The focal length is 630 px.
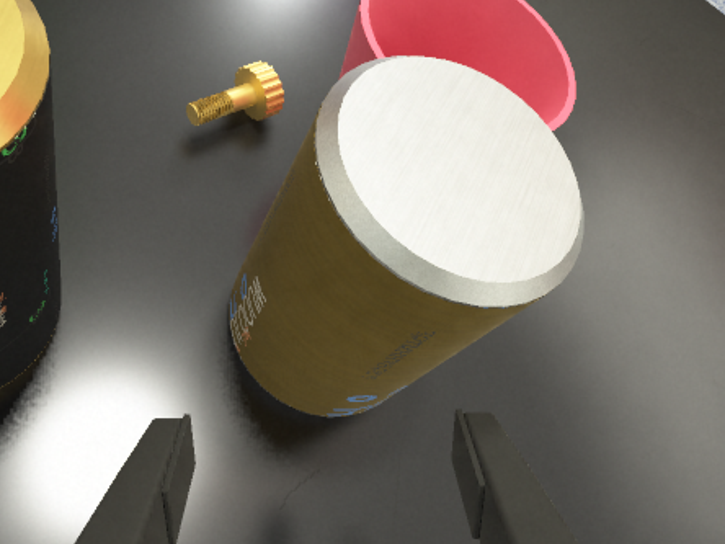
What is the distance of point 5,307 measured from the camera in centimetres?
14.7

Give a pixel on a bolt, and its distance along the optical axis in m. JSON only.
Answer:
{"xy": [249, 93], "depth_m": 0.257}

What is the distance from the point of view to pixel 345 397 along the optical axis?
203 mm

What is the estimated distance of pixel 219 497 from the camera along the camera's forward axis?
8.01 inches

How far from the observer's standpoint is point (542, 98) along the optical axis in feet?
0.782

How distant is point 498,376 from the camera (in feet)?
0.863

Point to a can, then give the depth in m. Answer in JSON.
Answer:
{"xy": [402, 234], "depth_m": 0.135}

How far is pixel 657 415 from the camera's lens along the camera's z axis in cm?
28.5

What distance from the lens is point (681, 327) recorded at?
31.5 centimetres

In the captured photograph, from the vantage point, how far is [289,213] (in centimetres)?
15.9
